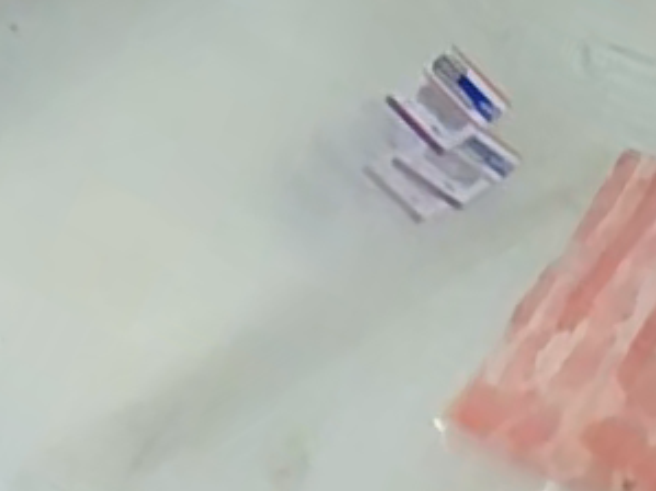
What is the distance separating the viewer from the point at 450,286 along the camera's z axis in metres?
0.61

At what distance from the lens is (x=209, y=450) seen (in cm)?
59.4

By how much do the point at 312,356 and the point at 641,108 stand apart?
0.23m

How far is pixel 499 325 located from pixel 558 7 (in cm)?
23.4

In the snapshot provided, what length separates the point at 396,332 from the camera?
599 millimetres

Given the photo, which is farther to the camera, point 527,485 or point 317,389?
point 317,389

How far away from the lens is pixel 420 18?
0.71 meters

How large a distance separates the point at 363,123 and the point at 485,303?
0.453 feet

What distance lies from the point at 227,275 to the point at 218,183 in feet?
0.19

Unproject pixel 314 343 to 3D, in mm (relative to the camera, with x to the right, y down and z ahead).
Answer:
(-6, 47, 609)

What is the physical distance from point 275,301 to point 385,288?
5.5cm

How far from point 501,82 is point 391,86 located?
0.198ft

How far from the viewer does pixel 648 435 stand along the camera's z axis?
524mm

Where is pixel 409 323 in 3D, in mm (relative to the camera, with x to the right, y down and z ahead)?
(39, 38, 601)

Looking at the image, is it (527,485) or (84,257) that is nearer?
(527,485)

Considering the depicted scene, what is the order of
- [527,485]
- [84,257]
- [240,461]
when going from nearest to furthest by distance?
[527,485] → [240,461] → [84,257]

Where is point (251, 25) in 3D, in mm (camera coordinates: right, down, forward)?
(-43, -127, 737)

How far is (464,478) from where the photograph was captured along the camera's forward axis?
54.2 cm

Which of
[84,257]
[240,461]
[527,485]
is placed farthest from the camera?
[84,257]

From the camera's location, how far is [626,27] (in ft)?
2.35

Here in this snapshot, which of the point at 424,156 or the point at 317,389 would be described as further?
the point at 424,156

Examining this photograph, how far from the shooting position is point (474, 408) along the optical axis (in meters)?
0.56

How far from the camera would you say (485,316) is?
1.938 feet
